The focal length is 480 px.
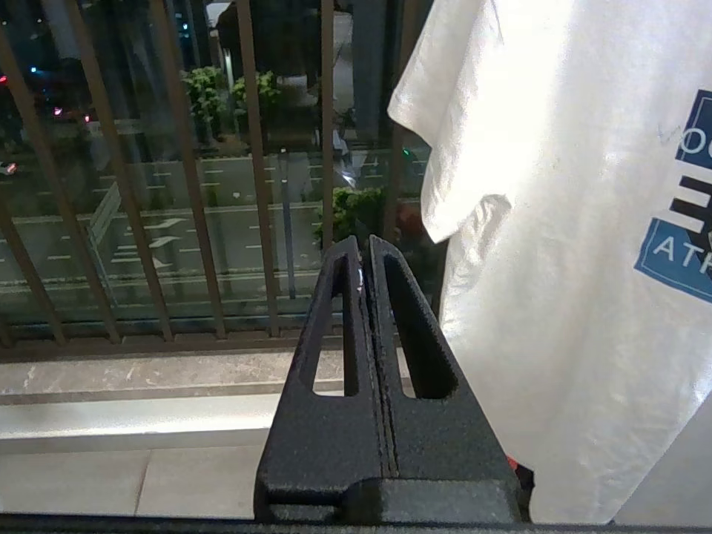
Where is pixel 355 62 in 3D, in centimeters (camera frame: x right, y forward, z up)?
(-0.3, 83.2, 35.0)

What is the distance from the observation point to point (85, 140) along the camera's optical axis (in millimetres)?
858

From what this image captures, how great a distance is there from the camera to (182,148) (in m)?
0.887

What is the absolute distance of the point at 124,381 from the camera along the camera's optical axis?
1.118 meters

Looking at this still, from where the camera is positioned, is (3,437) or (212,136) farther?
(3,437)

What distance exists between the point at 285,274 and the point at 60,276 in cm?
51.2

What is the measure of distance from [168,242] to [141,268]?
0.099 metres

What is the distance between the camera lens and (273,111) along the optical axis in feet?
2.845

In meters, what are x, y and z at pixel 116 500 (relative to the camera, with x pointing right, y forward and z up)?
(-0.607, 1.162, -0.593)

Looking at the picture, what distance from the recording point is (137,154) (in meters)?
0.887

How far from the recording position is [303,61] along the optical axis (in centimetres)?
81.8

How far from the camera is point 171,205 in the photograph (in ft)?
3.165

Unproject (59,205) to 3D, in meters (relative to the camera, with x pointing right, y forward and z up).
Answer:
(-0.600, 0.928, 0.126)

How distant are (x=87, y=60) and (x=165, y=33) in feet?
0.469

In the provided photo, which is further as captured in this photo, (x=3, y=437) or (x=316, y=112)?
(x=3, y=437)

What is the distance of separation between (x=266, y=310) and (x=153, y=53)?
616 mm

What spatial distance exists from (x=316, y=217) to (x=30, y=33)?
0.591 m

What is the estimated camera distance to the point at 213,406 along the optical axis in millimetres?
1202

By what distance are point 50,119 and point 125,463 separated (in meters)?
0.889

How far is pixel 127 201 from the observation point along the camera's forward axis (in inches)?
37.11
